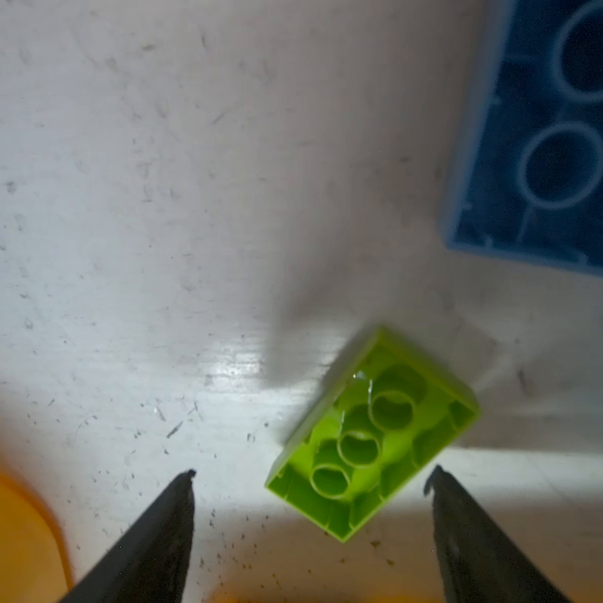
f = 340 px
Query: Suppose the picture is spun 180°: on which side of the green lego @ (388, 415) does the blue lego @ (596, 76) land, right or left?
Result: left
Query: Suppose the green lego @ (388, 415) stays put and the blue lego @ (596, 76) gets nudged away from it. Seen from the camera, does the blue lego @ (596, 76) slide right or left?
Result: right
